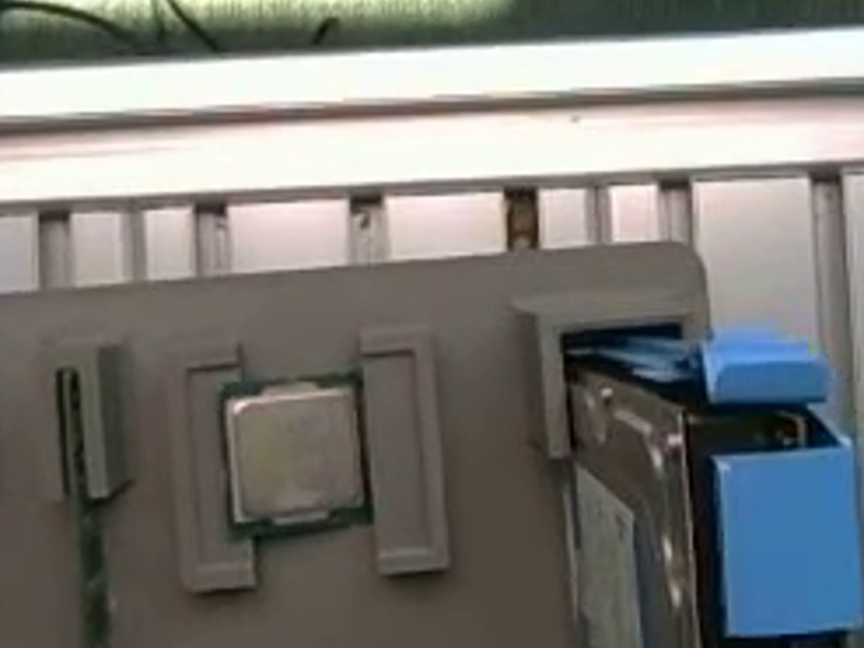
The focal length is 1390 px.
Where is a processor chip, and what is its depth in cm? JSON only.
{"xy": [288, 432], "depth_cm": 33.7}
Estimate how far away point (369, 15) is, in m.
1.195
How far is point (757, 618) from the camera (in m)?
0.196
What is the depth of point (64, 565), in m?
0.342
